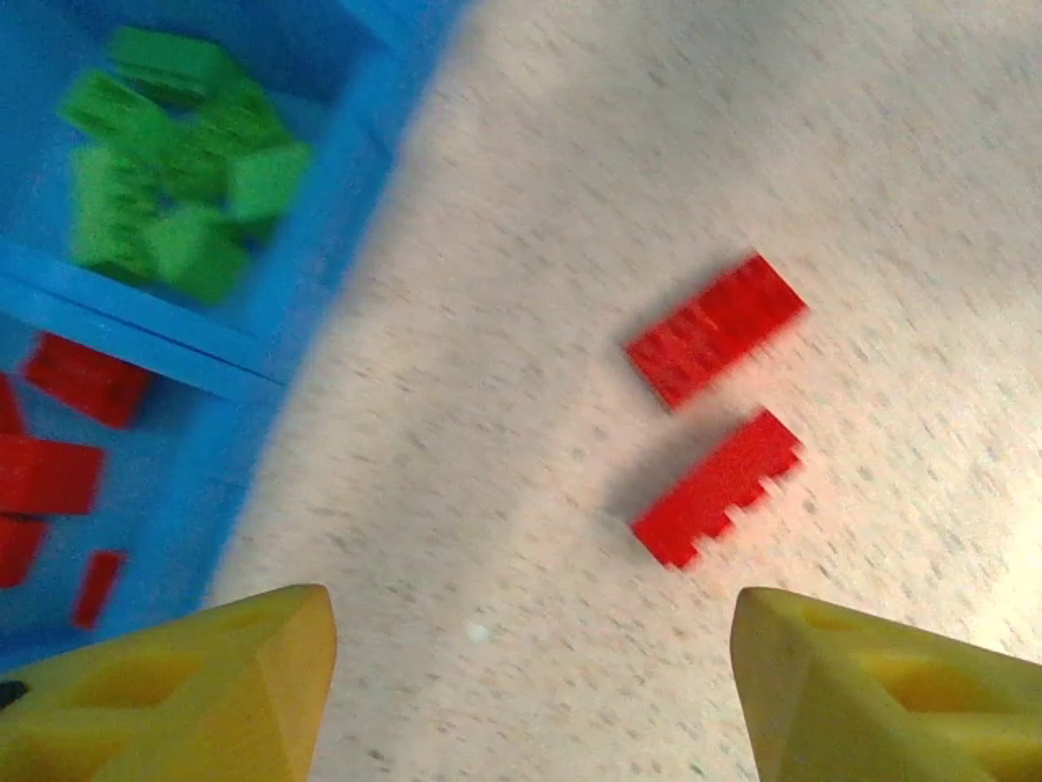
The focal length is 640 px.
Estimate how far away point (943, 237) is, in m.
0.248
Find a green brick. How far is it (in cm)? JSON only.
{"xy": [201, 261], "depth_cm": 28.7}
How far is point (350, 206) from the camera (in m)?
0.261
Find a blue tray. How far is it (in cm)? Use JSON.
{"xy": [345, 65], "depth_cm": 27.7}
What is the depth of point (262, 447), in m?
0.261
